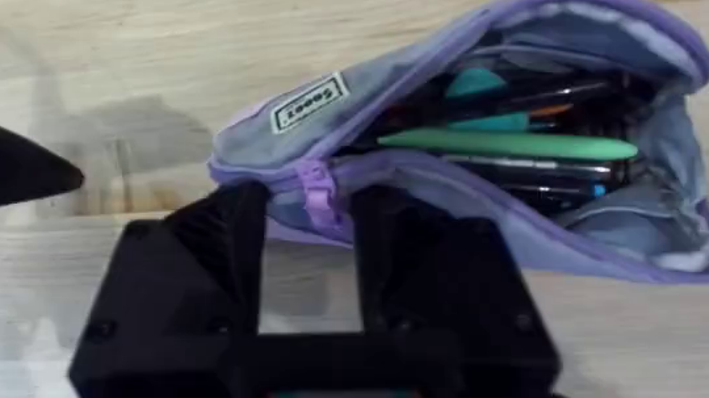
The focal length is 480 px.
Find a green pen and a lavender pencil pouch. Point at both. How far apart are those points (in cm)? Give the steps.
Green pen: at (511, 143), depth ≈ 22.1 cm
Lavender pencil pouch: at (457, 122), depth ≈ 22.7 cm
Gap across the image ≈ 2.5 cm
Depth gap = 22.7 - 22.1 = 0.6 cm
Distance = √(gap across the image² + depth gap²) = √(2.5² + 0.6²) = 2.6 cm
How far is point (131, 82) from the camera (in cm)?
29.6
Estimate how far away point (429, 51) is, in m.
0.191
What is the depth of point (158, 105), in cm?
29.3
